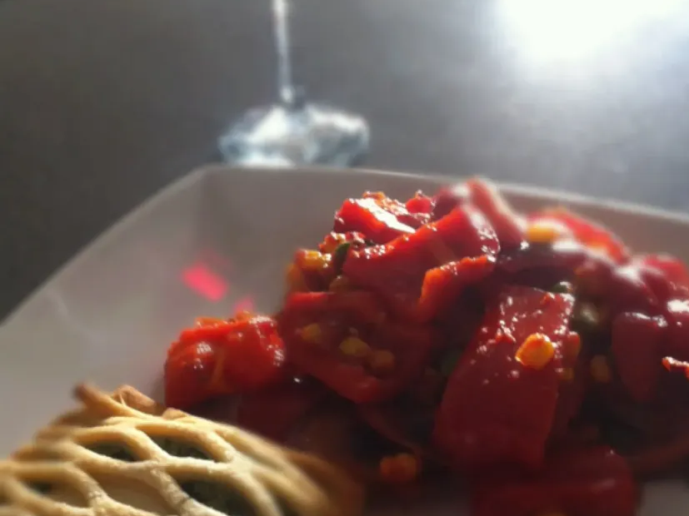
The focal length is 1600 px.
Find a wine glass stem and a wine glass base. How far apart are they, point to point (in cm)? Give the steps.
Wine glass stem: at (281, 17), depth ~ 68.1 cm
Wine glass base: at (296, 138), depth ~ 68.4 cm
Offset in the image plane ~ 5.2 cm
Depth offset = 68.4 - 68.1 = 0.3 cm
Total distance = sqrt(offset in the image plane**2 + depth offset**2) = sqrt(5.2**2 + 0.3**2) = 5.2 cm
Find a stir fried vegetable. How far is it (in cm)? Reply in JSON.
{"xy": [495, 364], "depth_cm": 49.1}
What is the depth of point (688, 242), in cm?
56.5
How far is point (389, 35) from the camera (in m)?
0.80
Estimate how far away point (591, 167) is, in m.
0.68
